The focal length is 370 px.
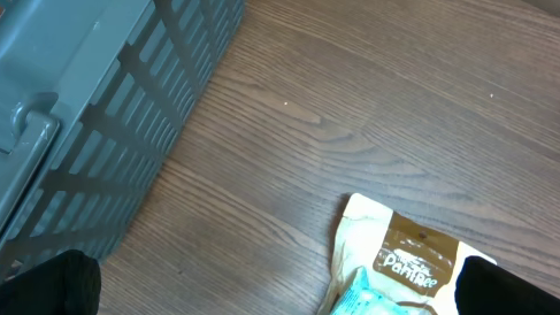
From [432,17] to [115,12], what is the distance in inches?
15.53

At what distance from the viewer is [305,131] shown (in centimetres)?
42.0

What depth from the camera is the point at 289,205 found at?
0.406 m

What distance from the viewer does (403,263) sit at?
35.7 centimetres

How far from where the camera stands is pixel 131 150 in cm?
26.3

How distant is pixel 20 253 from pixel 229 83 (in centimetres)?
28.7

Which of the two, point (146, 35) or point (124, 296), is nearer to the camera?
point (146, 35)

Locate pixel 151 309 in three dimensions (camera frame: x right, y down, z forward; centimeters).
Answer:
(-13.2, 15.6, 38.6)

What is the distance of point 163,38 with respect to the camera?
0.216 meters

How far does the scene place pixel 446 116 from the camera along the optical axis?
1.402 ft

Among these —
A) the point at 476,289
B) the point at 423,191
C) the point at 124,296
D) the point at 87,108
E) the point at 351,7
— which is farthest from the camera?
the point at 351,7

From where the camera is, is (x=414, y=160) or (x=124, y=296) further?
(x=414, y=160)

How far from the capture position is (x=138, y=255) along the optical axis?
15.49 inches

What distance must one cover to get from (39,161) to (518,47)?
50.0 centimetres

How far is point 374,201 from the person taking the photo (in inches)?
15.13

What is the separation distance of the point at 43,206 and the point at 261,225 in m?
0.247

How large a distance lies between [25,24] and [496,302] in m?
0.499

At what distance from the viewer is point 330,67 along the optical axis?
1.422 feet

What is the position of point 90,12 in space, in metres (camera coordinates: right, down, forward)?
(-0.217, -0.166, 0.413)

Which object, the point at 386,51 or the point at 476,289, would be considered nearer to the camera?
the point at 476,289

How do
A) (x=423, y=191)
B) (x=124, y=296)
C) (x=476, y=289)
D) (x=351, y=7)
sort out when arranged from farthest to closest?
(x=351, y=7) → (x=423, y=191) → (x=124, y=296) → (x=476, y=289)

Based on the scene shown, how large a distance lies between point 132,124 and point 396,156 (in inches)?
11.32

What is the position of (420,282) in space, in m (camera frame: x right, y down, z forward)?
(0.131, 0.116, 0.356)
